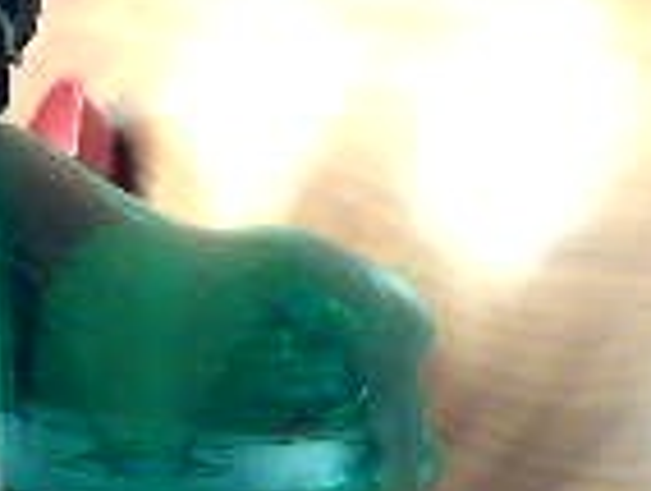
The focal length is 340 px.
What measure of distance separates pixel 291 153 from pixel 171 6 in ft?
0.476

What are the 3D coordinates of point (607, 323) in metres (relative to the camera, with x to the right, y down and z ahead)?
(0.085, 0.031, 0.090)

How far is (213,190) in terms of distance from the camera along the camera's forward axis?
0.515 feet

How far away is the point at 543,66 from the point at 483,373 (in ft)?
0.354

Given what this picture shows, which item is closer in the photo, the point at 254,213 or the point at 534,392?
the point at 534,392

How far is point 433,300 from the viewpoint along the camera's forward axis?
11.5cm

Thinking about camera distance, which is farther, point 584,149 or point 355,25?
point 355,25

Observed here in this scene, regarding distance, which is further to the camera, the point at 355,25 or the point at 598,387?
the point at 355,25

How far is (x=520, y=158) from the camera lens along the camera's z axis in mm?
100

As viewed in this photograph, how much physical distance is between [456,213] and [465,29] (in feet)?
0.234

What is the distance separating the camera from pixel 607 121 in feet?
0.291

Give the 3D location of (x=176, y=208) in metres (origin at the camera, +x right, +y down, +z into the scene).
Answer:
(-0.074, -0.015, 0.166)

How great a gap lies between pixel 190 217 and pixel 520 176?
14.3 centimetres

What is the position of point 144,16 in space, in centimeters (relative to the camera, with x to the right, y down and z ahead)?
(-13.2, -14.8, 18.9)

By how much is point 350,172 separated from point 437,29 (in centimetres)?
6.7

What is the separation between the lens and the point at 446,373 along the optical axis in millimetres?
113

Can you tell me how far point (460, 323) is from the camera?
111 mm

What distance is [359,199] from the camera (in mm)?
124

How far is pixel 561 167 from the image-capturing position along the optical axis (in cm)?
9.5

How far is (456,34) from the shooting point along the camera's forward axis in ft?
0.356

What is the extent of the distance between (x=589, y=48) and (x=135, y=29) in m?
0.267
